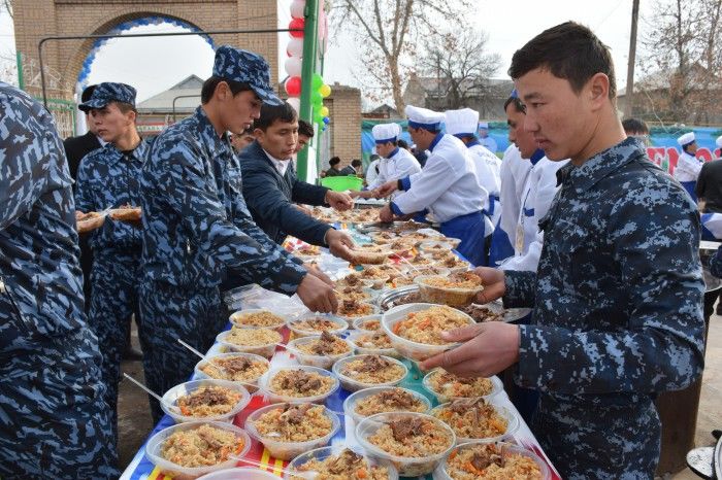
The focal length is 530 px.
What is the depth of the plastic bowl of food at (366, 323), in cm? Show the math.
Edge pixels: (351, 325), (380, 321)
True size ≈ 13.5 cm
Apparent size = √((380 - 351)² + (325 - 321)²) = 29 px
Distance from the camera = focal length × true size / apparent size = 530 × 13.5 / 29 = 246.7 cm
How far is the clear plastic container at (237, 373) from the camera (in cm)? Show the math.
Edge pixels: (204, 358), (262, 376)
True size ≈ 22.8 cm
Apparent size = √((262 - 204)² + (376 - 358)²) = 61 px
Distance from the camera = focal length × true size / apparent size = 530 × 22.8 / 61 = 198.1 cm
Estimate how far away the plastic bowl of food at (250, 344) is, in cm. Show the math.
Edge pixels: (221, 333), (279, 345)
True size ≈ 24.8 cm
Apparent size = √((279 - 221)² + (345 - 333)²) = 59 px
Distance from the camera = focal length × true size / apparent size = 530 × 24.8 / 59 = 222.8 cm
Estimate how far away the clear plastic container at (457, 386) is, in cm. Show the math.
Edge pixels: (422, 380), (502, 390)
True size ≈ 27.3 cm
Apparent size = √((502 - 422)² + (390 - 380)²) = 81 px
Distance from the camera = focal length × true size / apparent size = 530 × 27.3 / 81 = 178.6 cm
